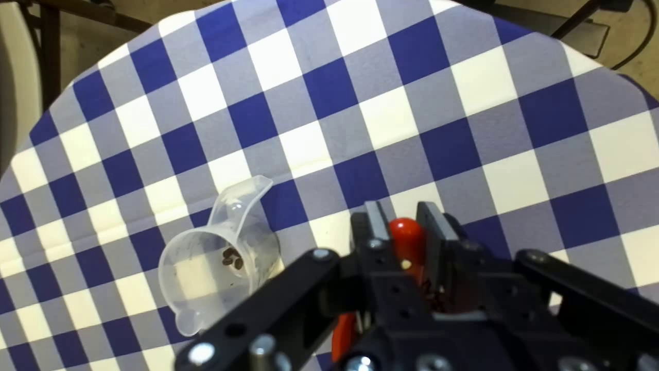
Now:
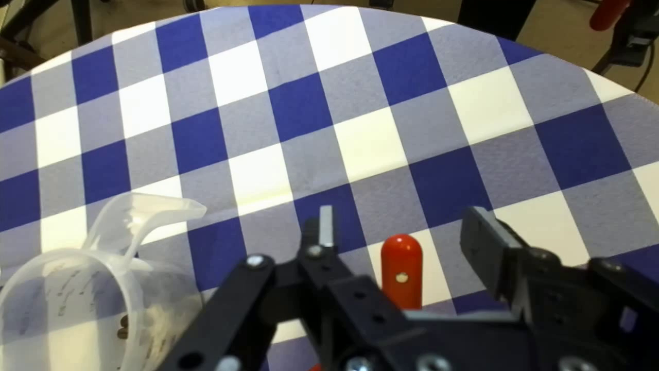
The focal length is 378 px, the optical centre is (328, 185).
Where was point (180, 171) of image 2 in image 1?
[242, 146]
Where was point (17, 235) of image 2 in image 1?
[130, 199]
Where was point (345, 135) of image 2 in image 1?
[368, 112]
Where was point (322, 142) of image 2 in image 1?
[351, 119]
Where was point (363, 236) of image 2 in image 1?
[387, 189]
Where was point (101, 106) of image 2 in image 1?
[166, 94]
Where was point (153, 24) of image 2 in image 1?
[193, 15]
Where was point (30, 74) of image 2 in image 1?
[97, 68]
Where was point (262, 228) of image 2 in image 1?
[312, 186]
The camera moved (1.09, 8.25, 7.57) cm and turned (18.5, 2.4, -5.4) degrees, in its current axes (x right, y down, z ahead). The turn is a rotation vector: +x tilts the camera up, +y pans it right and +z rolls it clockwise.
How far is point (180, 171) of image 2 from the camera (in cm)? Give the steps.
Match in image 1: (242, 146)
Lens distortion: small
Corrected for the turn = (242, 146) rotated by (-18.5, -2.4, 5.4) degrees = (222, 261)
Parallax in y = 261 - 171 = 90 px
Pixels from centre = 261 - 185 = 76 px
Depth = (focal length * move down - pixels from centre * move ahead) / parallax = (378 * 8.25 - 76 * 7.57) / 90 = (3118.5 - 575.32) / 90 = 2543.18 / 90 = 28.3 cm
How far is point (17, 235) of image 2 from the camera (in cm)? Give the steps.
Match in image 1: (130, 199)
Lens distortion: small
Corrected for the turn = (130, 199) rotated by (-18.5, -2.4, 5.4) degrees = (90, 307)
Parallax in x = 90 - 17 = 73 px
Pixels from centre = 90 - 328 = -238 px
Depth = (focal length * move right - pixels from centre * move ahead) / parallax = (378 * 1.09 - (-238) * 7.57) / 73 = (412.02 - (-1801.66)) / 73 = 2213.68 / 73 = 30.3 cm
